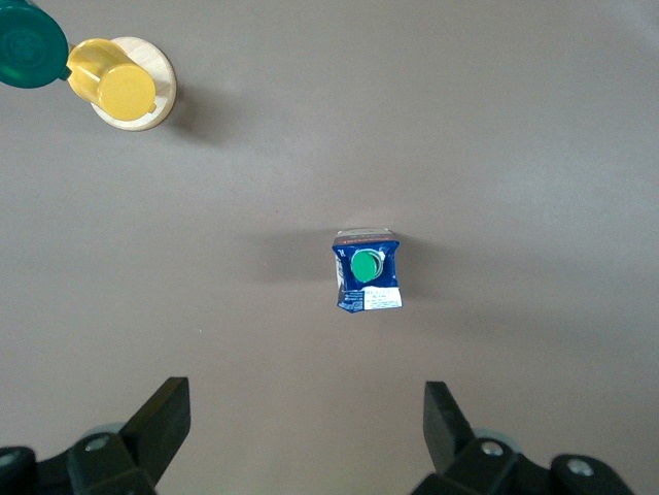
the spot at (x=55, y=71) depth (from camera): 33.8 centimetres
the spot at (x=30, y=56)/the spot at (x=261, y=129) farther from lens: the spot at (x=261, y=129)
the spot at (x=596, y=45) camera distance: 55.9 centimetres
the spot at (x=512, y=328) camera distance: 61.8 centimetres
